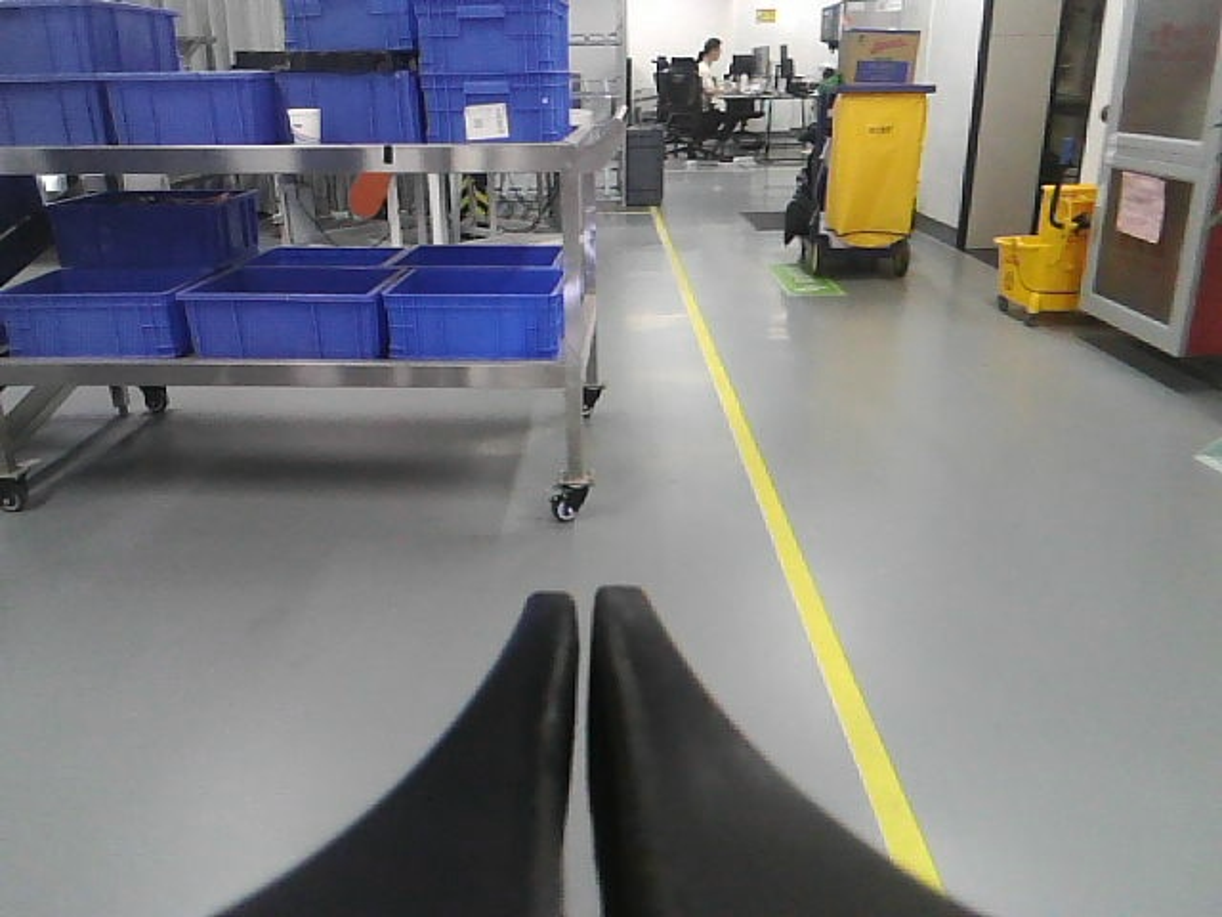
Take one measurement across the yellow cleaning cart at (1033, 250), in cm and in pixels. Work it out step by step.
Physical span: about 38.9 cm
Opposite edges: (996, 244), (1085, 259)
Span in pixels = sqrt((1085 - 996)^2 + (259 - 244)^2) = 90 px
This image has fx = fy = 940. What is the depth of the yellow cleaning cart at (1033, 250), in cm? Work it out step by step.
Depth = focal length * physical span / span in pixels = 940 * 38.9 / 90 = 406.3 cm
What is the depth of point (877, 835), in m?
1.35
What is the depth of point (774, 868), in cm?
6.3
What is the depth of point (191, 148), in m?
2.03
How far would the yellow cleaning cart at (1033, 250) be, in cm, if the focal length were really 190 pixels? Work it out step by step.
Depth = focal length * physical span / span in pixels = 190 * 38.9 / 90 = 82.1 cm
